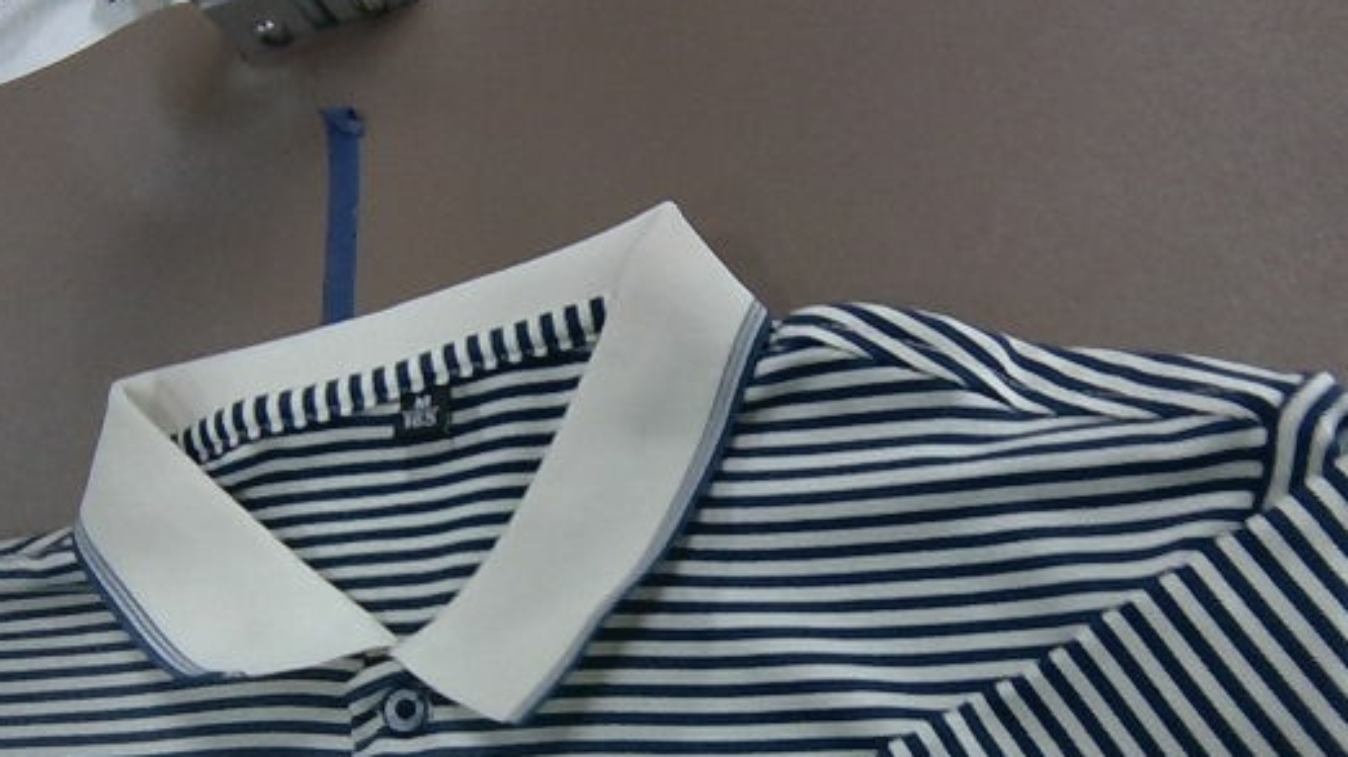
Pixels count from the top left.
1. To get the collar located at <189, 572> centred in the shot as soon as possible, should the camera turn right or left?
Left.
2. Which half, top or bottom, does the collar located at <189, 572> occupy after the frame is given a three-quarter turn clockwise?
Bottom.
